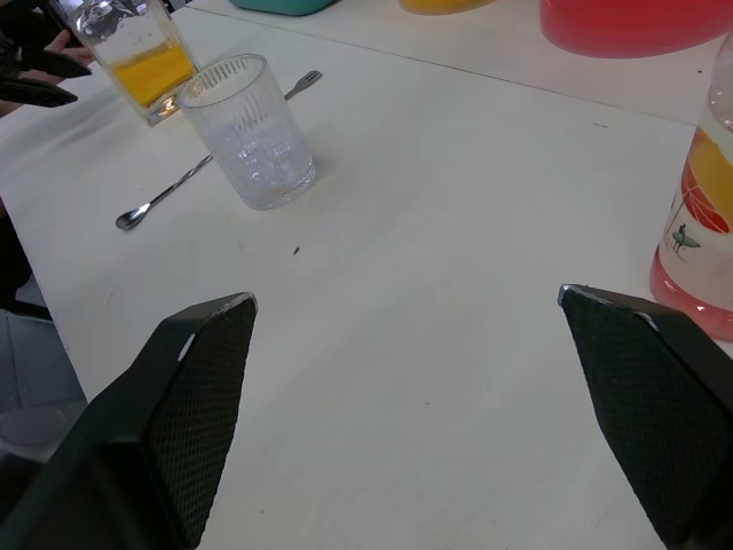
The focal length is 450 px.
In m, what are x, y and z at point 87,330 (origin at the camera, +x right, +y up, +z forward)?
(-0.205, -0.045, 0.327)

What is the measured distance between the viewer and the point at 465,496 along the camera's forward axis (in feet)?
0.623

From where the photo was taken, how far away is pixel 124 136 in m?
0.523

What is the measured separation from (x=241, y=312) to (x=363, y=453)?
0.145 m

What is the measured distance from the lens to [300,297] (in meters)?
0.288

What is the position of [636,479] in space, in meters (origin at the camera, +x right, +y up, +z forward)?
(0.047, -0.036, 0.076)

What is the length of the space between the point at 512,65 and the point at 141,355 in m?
0.409

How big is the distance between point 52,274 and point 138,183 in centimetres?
11.7

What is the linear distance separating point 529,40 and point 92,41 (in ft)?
1.434

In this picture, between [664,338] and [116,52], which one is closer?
[664,338]

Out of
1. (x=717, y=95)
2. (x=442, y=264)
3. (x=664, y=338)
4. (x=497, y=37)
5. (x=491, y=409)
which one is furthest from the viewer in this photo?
(x=497, y=37)

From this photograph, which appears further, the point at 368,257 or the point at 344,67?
the point at 344,67

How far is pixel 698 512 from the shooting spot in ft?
0.206

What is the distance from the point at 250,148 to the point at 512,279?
0.200 m

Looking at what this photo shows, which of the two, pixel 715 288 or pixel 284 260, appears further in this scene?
pixel 284 260

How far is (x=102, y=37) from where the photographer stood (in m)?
0.457

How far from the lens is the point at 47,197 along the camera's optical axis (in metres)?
0.479

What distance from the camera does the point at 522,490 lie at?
0.185 metres

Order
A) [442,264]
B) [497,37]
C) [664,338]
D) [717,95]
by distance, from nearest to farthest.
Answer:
[664,338], [717,95], [442,264], [497,37]

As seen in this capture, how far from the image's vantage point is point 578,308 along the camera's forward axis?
0.320 ft

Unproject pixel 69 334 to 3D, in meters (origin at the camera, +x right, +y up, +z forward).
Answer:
(-0.221, -0.048, 0.330)

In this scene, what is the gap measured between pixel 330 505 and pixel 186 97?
0.278 metres

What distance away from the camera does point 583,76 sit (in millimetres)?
353
